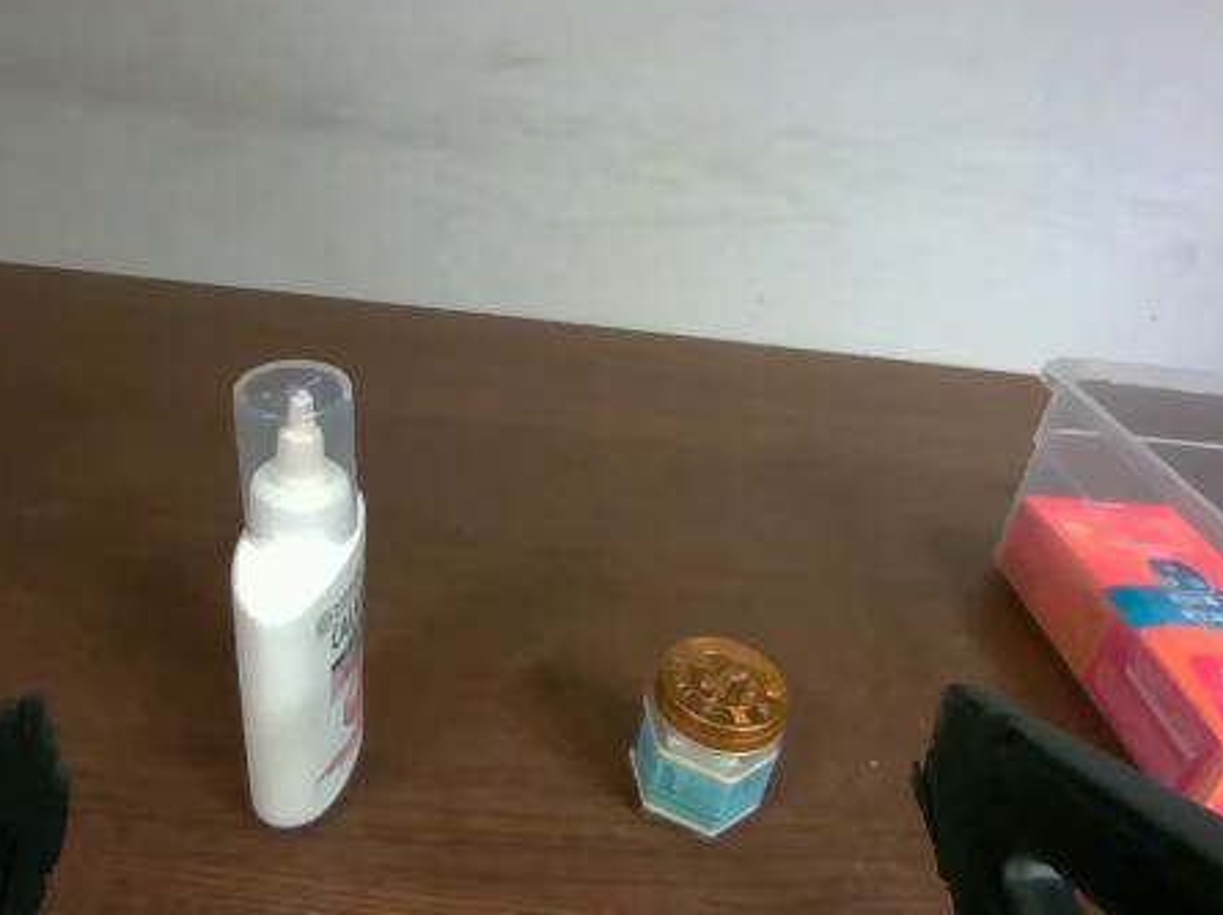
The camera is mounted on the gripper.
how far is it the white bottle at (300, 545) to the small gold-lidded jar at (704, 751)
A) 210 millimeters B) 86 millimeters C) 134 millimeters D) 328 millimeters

C)

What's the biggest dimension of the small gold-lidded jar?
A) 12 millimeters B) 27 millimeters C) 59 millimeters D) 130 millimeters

C)

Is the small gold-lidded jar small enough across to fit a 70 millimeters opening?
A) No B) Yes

B)

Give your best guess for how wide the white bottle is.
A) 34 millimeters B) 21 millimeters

A)

